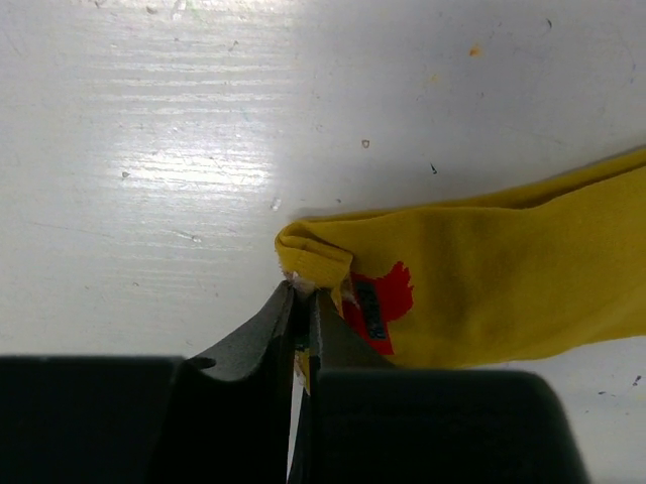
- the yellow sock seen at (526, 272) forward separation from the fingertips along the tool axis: 0.9cm
